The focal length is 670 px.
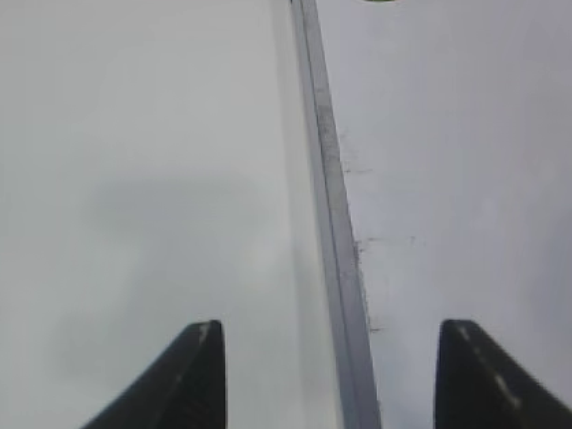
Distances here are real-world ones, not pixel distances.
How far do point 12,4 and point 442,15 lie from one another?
1.033 ft

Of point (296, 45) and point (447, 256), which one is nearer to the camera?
point (447, 256)

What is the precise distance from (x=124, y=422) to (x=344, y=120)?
346mm

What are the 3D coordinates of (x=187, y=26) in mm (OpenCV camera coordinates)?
(-70, -134, 479)

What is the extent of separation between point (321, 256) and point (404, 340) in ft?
0.210

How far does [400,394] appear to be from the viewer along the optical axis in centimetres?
31.2

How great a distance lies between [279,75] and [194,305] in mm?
174

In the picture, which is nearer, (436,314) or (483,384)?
(483,384)

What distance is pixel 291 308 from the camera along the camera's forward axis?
0.343 m

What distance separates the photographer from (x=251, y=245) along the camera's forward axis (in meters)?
0.367

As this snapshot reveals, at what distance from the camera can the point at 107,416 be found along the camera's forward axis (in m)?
0.087

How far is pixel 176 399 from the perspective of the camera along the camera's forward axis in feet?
0.296

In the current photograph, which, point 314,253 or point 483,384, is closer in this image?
point 483,384

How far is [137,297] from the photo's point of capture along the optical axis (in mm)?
353

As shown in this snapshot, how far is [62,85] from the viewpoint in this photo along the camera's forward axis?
0.451 meters

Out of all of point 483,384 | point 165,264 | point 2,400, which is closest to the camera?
point 483,384

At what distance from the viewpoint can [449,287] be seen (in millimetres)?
343

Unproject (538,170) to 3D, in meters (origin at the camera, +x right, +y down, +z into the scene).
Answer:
(0.146, -0.026, 0.383)

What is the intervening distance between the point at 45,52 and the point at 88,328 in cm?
22.1

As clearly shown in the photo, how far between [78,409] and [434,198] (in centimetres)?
21.2

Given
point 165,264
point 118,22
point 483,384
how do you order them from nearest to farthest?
point 483,384 → point 165,264 → point 118,22

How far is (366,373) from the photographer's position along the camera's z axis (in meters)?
0.319

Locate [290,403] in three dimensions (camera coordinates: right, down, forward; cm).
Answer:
(0.2, 8.7, 31.5)
